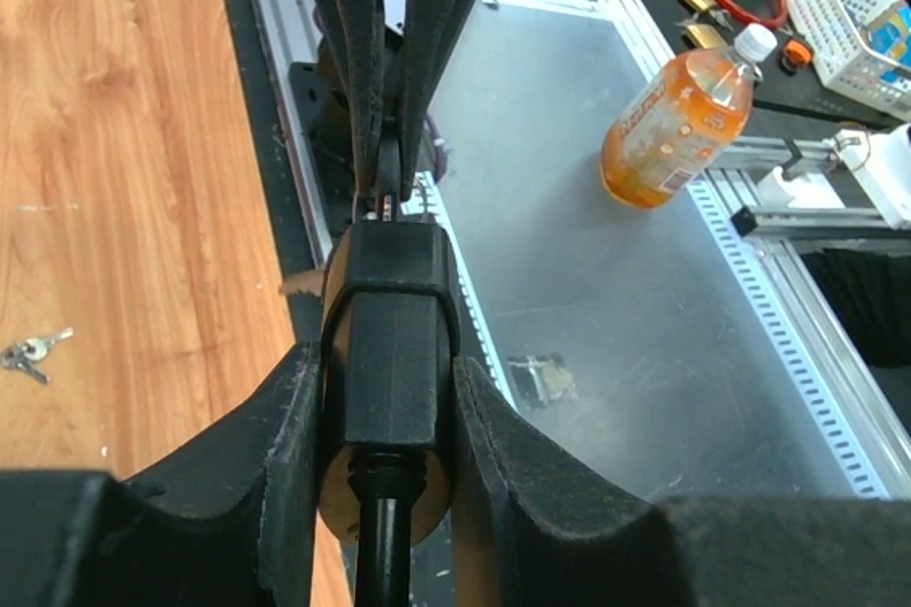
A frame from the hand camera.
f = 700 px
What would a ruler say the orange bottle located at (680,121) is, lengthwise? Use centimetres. 20.6 cm.
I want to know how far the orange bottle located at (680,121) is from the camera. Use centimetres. 64.8 cm.
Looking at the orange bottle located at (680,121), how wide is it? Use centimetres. 9.1 cm.
